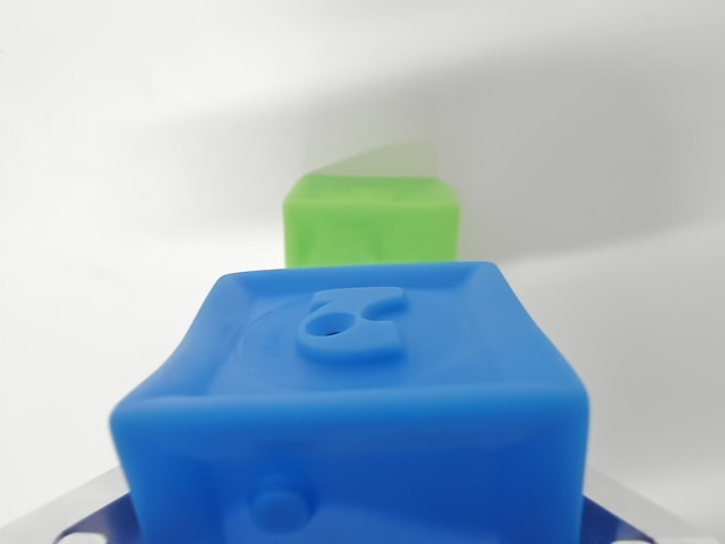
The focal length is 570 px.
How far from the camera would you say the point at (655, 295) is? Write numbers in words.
Twenty-four centimetres

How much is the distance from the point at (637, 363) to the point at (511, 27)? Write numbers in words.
Fifteen centimetres

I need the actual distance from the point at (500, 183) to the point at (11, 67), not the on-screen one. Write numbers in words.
Nineteen centimetres

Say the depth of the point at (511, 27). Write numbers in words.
Twenty-one centimetres

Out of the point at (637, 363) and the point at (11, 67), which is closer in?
The point at (11, 67)

